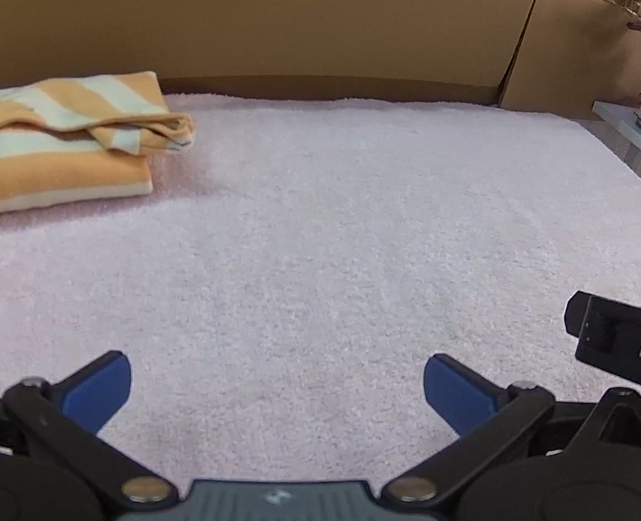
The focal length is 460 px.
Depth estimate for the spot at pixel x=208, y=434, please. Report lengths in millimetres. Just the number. 164
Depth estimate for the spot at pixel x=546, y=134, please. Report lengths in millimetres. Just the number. 410
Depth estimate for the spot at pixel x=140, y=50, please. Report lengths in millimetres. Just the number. 324
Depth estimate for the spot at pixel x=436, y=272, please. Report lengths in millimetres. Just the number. 246
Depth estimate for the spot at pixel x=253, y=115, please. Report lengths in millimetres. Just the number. 354
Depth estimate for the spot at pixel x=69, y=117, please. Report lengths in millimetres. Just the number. 249
